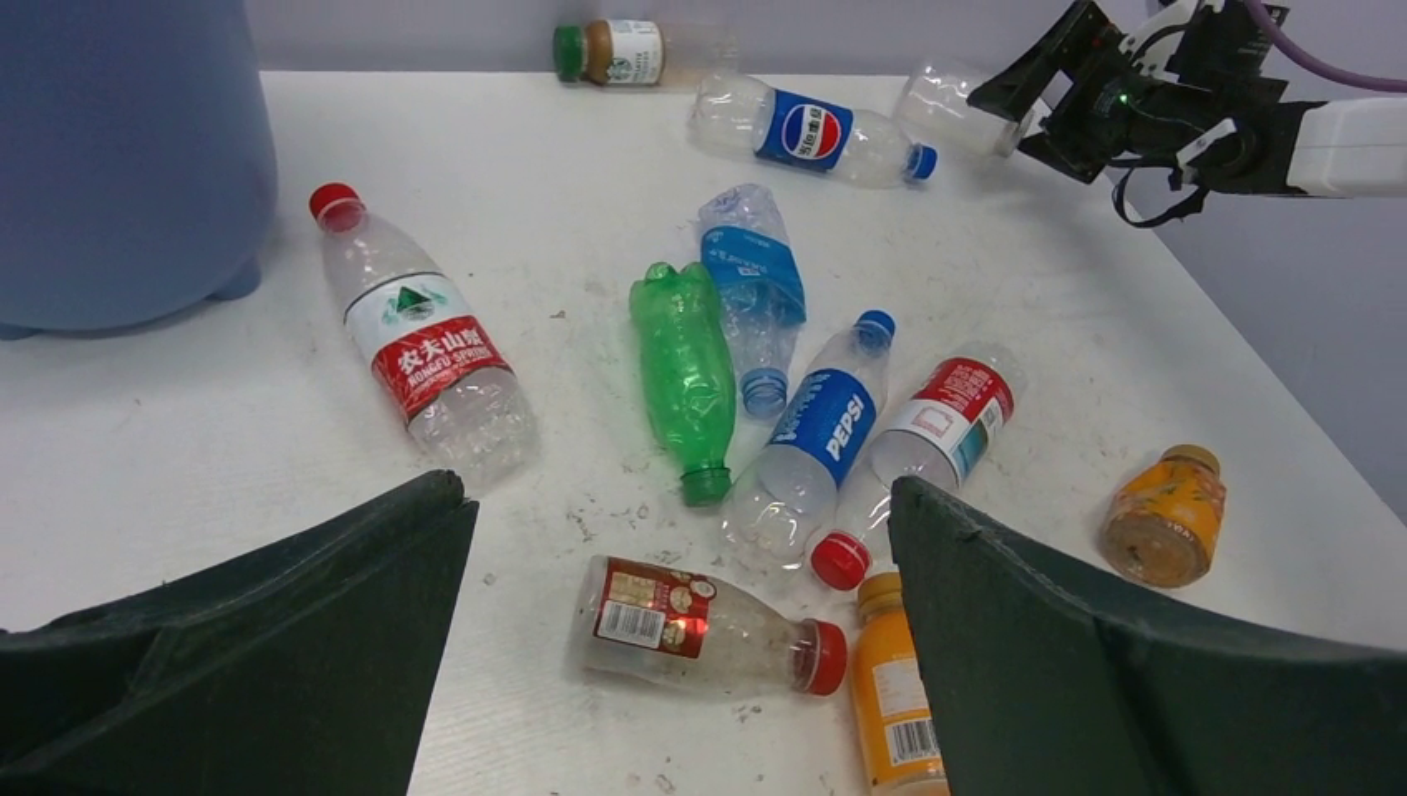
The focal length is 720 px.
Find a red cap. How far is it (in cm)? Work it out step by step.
Position in the image: (837, 556)
Opposite edges: (814, 548), (865, 573)
Span in the image = √((865 − 814)² + (573 − 548)²) = 57 px
Physical span ≈ 3.2 cm
Depth = focal length × physical span / span in the image = 720 × 3.2 / 57 = 40.4 cm
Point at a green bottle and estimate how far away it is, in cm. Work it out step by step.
Position in the image: (676, 307)
Opposite edges: (668, 264), (709, 504)
Span in the image = √((709 − 668)² + (504 − 264)²) = 243 px
Physical span ≈ 15.9 cm
Depth = focal length × physical span / span in the image = 720 × 15.9 / 243 = 47.1 cm
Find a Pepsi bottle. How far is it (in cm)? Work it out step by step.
Position in the image: (798, 131)
Opposite edges: (694, 105), (936, 163)
Span in the image = √((936 − 694)² + (163 − 105)²) = 249 px
Physical span ≈ 23.5 cm
Depth = focal length × physical span / span in the image = 720 × 23.5 / 249 = 68.0 cm
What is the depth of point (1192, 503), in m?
0.475
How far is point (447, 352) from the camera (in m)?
0.415
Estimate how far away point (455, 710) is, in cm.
36.6
